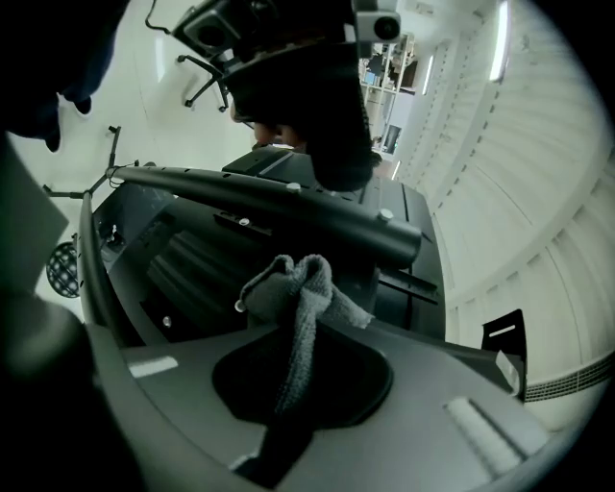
Locate the grey cloth with one point.
(x=296, y=288)

